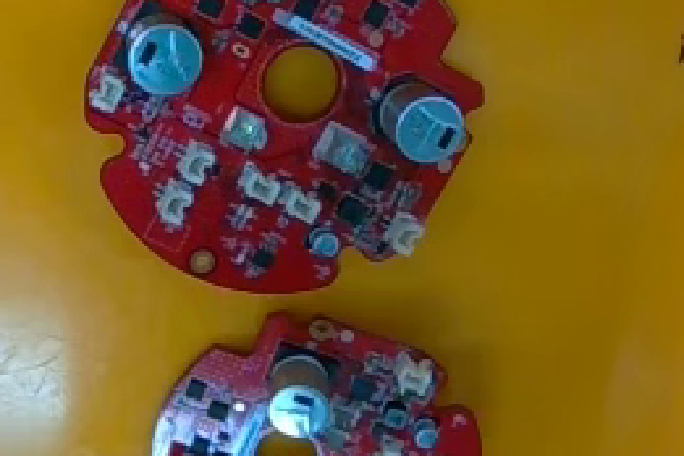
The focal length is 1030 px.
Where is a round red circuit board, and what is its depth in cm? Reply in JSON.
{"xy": [200, 161], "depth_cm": 24.5}
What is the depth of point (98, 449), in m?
0.293
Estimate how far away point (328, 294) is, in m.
0.276
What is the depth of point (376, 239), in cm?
25.6
